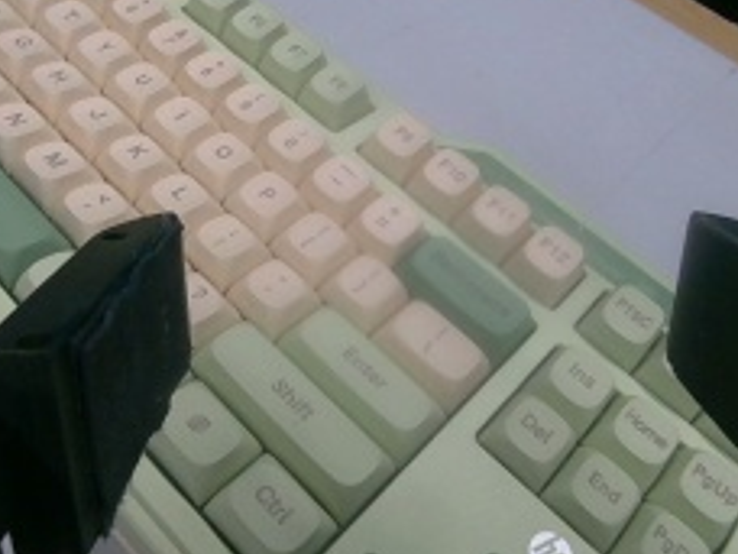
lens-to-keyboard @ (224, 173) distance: 8 inches
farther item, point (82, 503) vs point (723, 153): point (723, 153)
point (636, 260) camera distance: 8 inches
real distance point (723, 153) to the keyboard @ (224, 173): 9 inches
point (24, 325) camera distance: 3 inches
